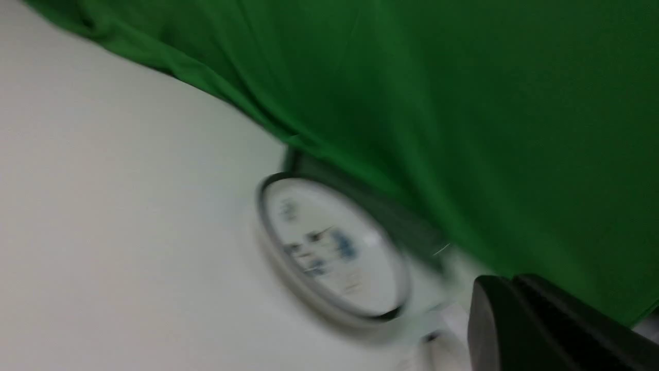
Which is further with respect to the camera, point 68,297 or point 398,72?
point 398,72

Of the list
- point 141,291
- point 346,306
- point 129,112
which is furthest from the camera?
point 129,112

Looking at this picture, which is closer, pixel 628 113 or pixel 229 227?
pixel 229 227

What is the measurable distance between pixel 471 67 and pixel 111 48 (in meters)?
0.446

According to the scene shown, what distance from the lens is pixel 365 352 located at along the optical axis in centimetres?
42.8

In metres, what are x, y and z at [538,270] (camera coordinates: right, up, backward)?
(0.329, -0.125, -0.739)

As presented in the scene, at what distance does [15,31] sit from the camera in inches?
17.95

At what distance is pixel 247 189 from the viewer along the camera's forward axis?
1.661 feet

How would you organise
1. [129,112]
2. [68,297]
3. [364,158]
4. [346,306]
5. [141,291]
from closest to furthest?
[68,297] < [141,291] < [346,306] < [129,112] < [364,158]

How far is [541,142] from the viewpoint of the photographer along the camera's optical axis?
65.8cm

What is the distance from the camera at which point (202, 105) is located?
592 mm

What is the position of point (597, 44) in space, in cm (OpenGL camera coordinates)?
(34.2, 18.8, -59.9)

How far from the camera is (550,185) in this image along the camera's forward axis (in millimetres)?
685

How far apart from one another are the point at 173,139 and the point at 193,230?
0.133 m

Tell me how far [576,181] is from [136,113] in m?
0.597

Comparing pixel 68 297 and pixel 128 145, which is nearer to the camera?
pixel 68 297

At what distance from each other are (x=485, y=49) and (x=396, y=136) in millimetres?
159

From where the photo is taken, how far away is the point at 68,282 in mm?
272

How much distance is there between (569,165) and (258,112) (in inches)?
17.69

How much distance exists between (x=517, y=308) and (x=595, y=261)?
75.1cm

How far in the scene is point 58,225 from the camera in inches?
11.75

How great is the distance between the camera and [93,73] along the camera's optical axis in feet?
1.584

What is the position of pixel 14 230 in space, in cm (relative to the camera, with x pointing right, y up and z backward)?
(-18.5, -2.3, -27.3)
